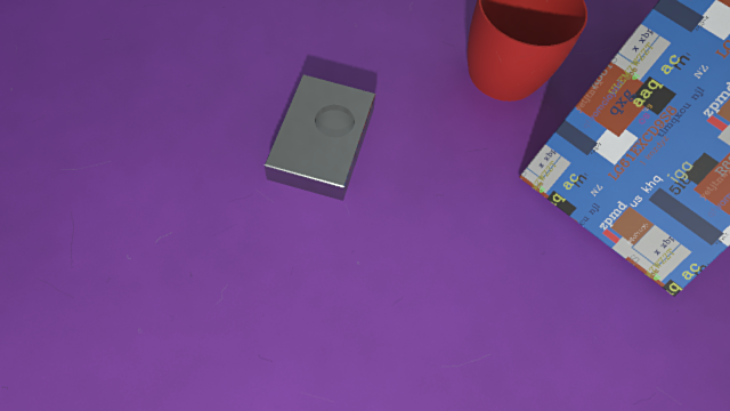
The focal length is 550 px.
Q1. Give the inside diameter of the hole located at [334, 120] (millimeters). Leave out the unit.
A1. 22

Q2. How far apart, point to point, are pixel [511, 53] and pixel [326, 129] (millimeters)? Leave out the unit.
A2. 107

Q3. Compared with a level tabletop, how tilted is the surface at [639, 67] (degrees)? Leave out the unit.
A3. 49

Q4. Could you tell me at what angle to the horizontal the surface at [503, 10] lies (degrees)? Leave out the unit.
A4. 83

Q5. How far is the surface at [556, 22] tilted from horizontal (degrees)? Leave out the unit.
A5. 85

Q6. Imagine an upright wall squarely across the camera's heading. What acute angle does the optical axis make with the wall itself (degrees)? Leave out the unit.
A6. 27

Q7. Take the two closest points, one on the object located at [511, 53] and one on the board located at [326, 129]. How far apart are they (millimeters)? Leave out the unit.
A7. 61

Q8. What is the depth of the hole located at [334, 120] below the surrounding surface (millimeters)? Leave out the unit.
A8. 5

